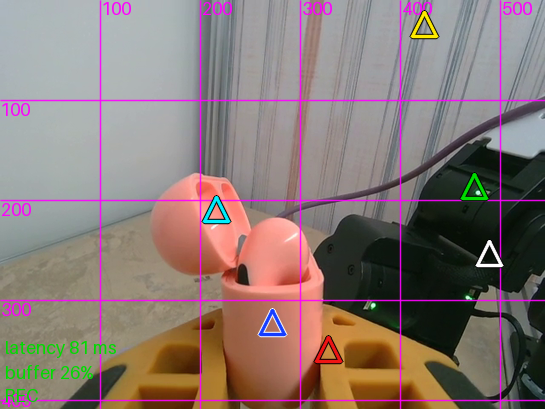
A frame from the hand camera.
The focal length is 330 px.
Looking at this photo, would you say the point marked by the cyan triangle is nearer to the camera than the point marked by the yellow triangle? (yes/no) yes
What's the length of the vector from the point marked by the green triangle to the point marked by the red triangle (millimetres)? 209 millimetres
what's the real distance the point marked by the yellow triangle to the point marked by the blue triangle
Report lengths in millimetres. 745 millimetres
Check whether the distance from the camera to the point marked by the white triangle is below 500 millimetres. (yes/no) yes
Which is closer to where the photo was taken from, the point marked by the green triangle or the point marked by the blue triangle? the point marked by the blue triangle
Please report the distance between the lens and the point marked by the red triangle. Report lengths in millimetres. 66 millimetres
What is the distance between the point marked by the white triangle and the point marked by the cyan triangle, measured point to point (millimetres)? 201 millimetres
